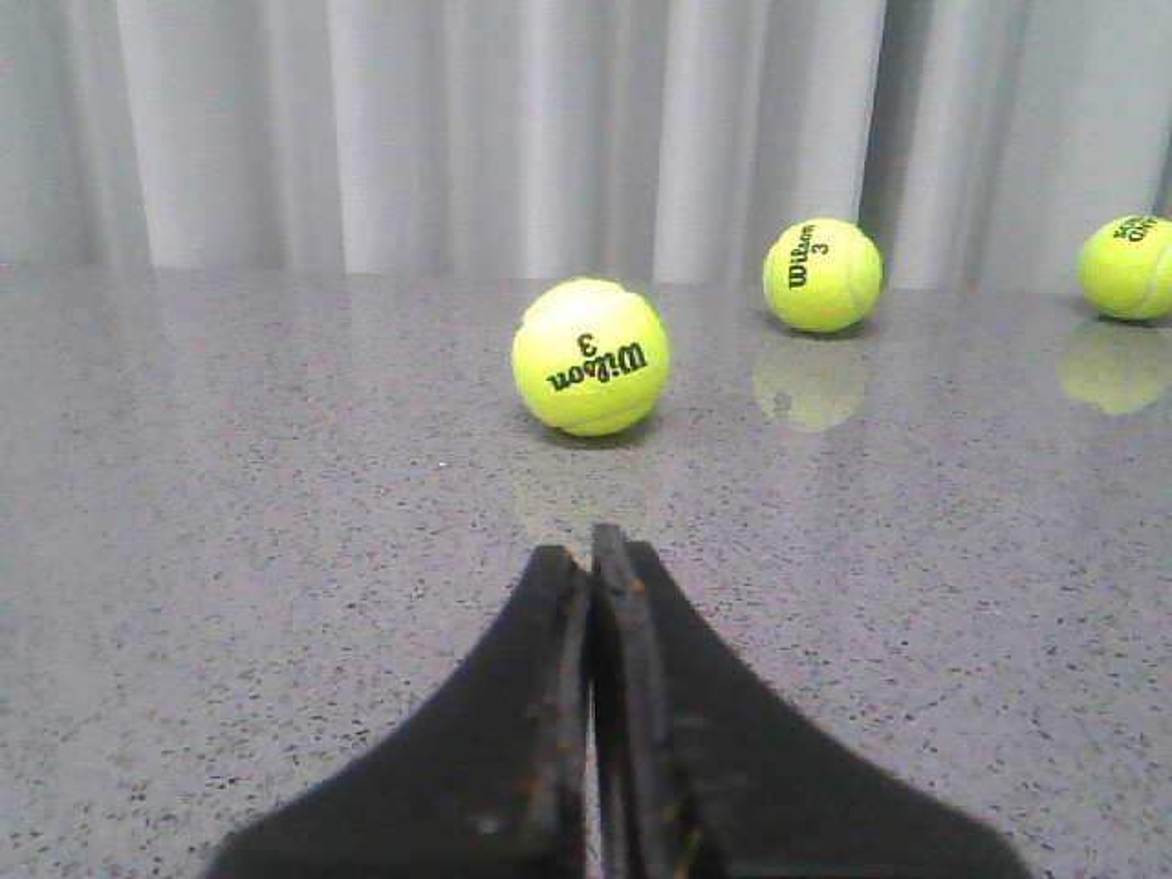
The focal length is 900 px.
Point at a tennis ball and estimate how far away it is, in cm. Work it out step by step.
Pixel: (592, 358)
Endpoints: (513, 357), (669, 357)
Size in the image = 669 - 513 = 156 px
True size ≈ 6.6 cm
Distance from the camera = focal length * true size / size in the image = 900 * 6.6 / 156 = 38.1 cm
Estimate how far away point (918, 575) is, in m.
0.297
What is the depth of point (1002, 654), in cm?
25.9
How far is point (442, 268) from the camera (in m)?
0.680
